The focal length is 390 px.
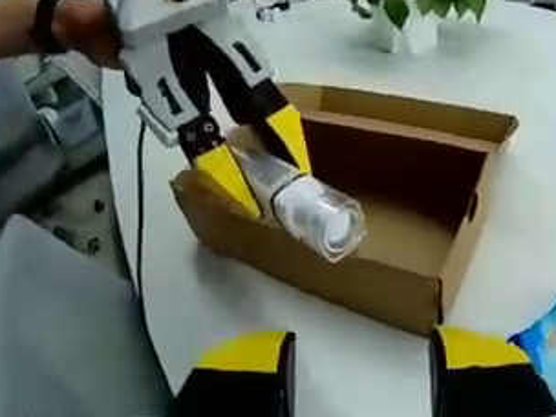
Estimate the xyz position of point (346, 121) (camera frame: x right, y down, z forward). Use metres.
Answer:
(0.077, -0.099, 0.428)

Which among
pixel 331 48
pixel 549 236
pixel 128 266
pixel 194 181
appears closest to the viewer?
pixel 549 236

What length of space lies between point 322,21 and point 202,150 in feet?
3.25

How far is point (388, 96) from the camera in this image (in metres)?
0.52

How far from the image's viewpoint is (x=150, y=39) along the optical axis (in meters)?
0.21

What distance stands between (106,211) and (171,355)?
1.85 metres

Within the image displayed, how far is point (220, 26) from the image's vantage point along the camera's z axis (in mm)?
228

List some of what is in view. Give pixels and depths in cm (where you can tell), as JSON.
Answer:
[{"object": "box", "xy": [414, 262]}, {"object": "bottle", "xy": [304, 211], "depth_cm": 18.9}]

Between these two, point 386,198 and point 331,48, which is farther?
point 331,48

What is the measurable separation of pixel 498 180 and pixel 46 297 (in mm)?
501

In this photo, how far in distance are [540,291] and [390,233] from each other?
0.17 metres

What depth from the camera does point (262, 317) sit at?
36.1cm

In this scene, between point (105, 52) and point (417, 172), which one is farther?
point (417, 172)

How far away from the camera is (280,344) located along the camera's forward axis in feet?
0.34

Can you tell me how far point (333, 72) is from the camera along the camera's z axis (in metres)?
0.73

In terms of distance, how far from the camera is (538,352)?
0.21 meters

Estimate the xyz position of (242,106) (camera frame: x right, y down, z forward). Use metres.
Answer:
(-0.024, -0.065, 0.245)

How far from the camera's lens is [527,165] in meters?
0.40
